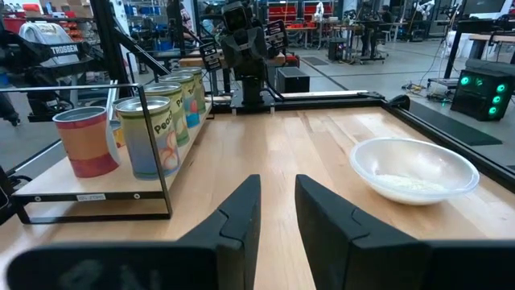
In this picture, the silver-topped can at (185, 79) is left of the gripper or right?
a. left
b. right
a.
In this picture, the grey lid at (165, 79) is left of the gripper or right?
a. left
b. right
a.
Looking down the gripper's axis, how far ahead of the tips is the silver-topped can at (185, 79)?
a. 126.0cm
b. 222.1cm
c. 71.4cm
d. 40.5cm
d.
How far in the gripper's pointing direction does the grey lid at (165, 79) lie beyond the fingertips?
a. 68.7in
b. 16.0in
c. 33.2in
b.
